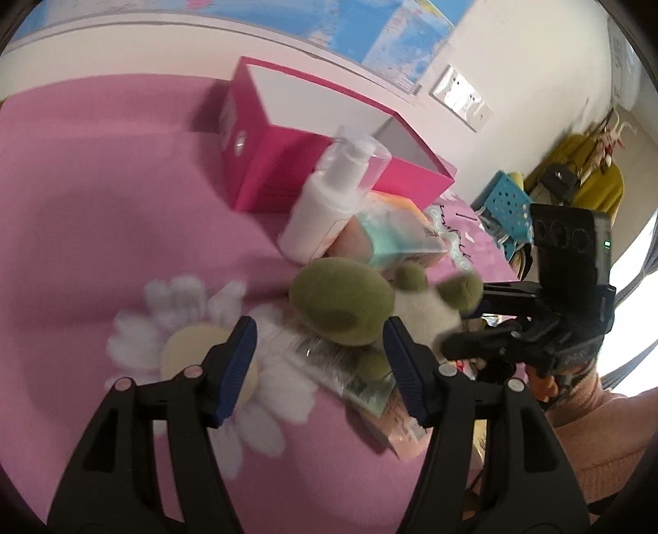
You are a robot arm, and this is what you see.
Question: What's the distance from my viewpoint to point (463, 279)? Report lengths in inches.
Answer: 5.6 in

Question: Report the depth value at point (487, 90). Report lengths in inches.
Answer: 16.2 in

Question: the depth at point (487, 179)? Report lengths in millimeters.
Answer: 757 mm

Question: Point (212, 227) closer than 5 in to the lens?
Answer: no

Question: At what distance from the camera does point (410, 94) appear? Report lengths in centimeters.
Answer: 39.4 cm

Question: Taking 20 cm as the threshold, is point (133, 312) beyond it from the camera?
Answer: no

